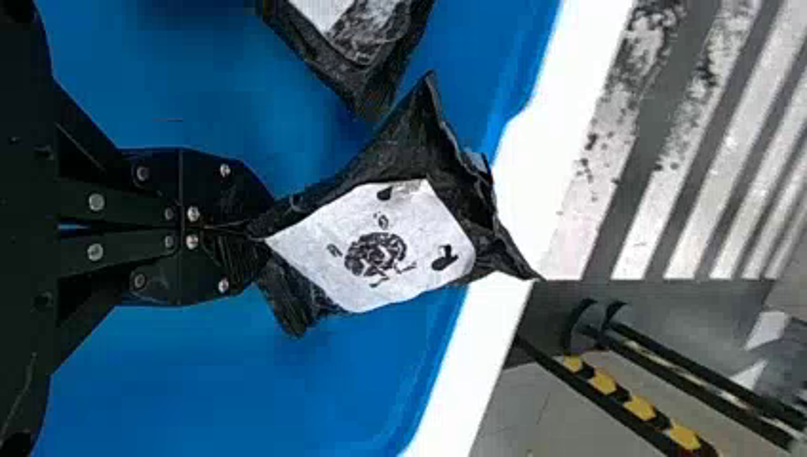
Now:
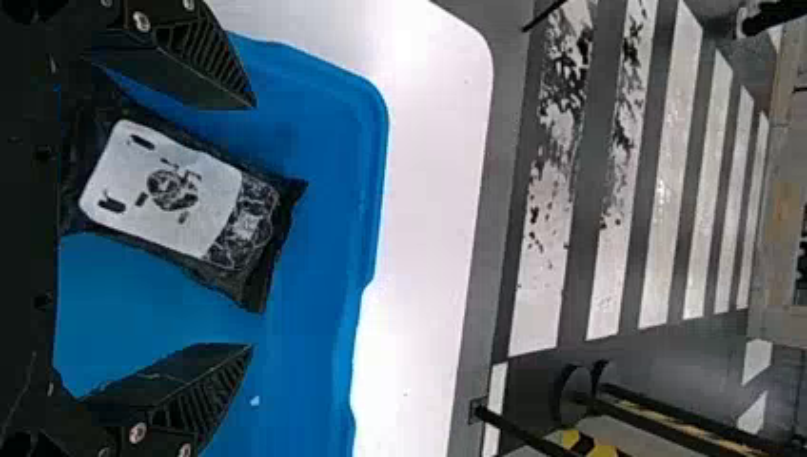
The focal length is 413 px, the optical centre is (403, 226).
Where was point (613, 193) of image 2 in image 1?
[680, 133]
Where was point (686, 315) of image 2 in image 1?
[714, 274]
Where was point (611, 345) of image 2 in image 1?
[633, 289]
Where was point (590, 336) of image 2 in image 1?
[616, 276]
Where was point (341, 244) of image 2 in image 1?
[497, 54]
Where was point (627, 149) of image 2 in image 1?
[708, 86]
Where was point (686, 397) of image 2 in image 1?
[688, 350]
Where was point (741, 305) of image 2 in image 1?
[769, 275]
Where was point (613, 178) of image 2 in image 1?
[684, 116]
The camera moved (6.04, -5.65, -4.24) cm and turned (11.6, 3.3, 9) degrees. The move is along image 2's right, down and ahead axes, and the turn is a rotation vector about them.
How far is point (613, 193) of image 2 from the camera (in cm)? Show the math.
Match in image 1: (680, 133)
Lens distortion: small
Corrected for the turn = (680, 133) rotated by (-11.6, -3.3, -9) degrees = (628, 182)
Disparity in x = 628 − 613 = 15 px
Pixels from centre = 628 − 403 = 225 px
Depth = (focal length × move right − pixels from centre × move ahead) ÷ disparity = (413 × 6.04 − 225 × (-4.24)) ÷ 15 = (2494.52 − (-954)) ÷ 15 = 3448.52 ÷ 15 = 229.9 cm
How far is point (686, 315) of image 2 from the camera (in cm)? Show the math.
Match in image 1: (714, 274)
Lens distortion: small
Corrected for the turn = (714, 274) rotated by (-11.6, -3.3, -9) degrees = (697, 310)
Disparity in x = 697 − 686 = 11 px
Pixels from centre = 697 − 403 = 294 px
Depth = (focal length × move right − pixels from centre × move ahead) ÷ disparity = (413 × 6.04 − 294 × (-4.24)) ÷ 11 = (2494.52 − (-1246.56)) ÷ 11 = 3741.08 ÷ 11 = 340.1 cm
